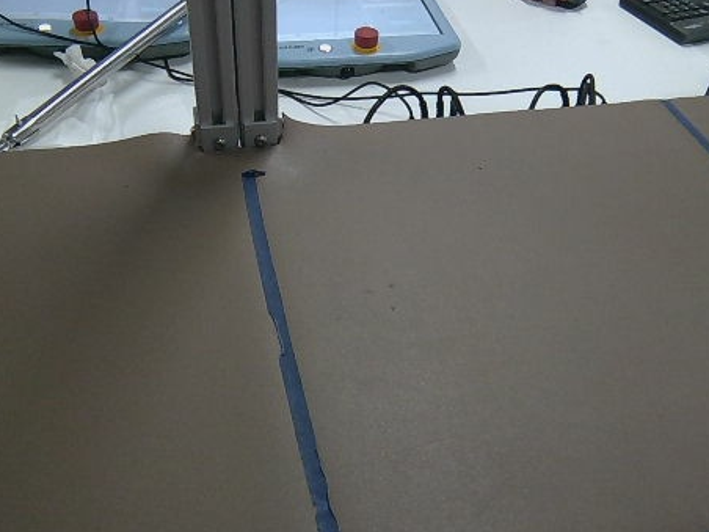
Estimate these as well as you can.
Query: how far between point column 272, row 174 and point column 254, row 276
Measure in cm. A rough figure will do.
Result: Just about 11cm.
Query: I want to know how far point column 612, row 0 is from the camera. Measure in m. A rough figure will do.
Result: About 1.09m from the camera.
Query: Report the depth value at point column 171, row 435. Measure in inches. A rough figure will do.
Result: The camera is 15in from point column 171, row 435.
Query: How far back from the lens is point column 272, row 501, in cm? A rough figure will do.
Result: It's about 37cm away.
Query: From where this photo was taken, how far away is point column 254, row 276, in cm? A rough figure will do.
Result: Close to 48cm.
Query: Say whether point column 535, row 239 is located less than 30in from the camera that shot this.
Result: Yes
